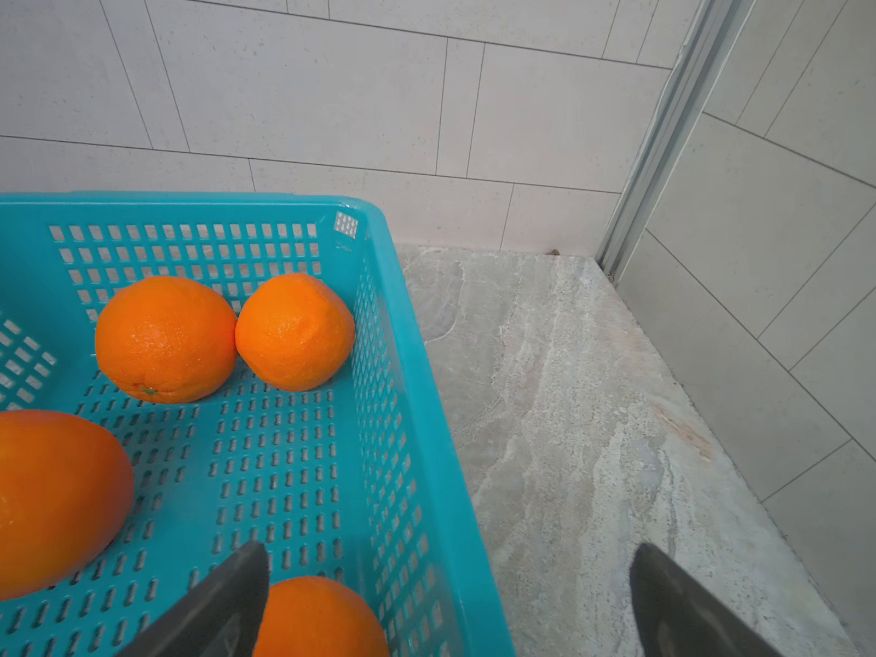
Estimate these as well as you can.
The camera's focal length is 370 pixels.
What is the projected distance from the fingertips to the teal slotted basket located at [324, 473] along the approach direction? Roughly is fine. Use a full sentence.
The along-axis distance from the fingertips to the teal slotted basket located at [324, 473] works out to 11 cm.

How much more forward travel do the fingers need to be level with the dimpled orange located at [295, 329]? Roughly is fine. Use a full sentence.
Counting only the direction the gripper points, the dimpled orange located at [295, 329] is ahead of the jaw tips by 14 cm.

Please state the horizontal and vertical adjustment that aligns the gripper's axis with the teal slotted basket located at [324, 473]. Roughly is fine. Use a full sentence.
To line the gripper up with the teal slotted basket located at [324, 473] in its own frame, it should move 8 cm to the left and 8 cm down.

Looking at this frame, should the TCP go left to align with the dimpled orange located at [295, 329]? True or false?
True

